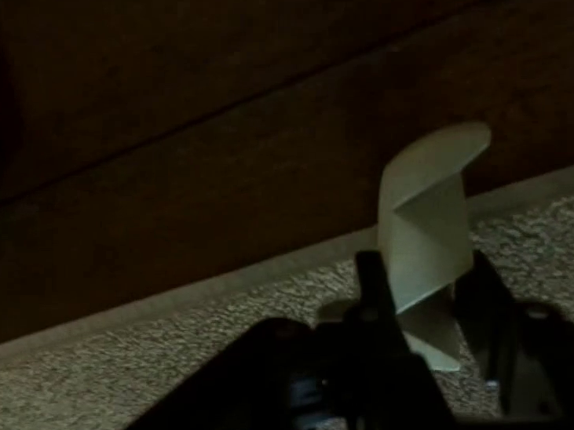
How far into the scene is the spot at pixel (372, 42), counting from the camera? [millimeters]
156 millimeters
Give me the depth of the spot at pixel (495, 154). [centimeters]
16.3 centimeters
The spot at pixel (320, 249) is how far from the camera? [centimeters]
19.2 centimeters
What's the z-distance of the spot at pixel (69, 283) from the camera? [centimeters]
22.8 centimeters
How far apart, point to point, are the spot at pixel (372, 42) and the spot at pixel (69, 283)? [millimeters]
148 millimeters
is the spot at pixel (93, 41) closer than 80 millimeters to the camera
no
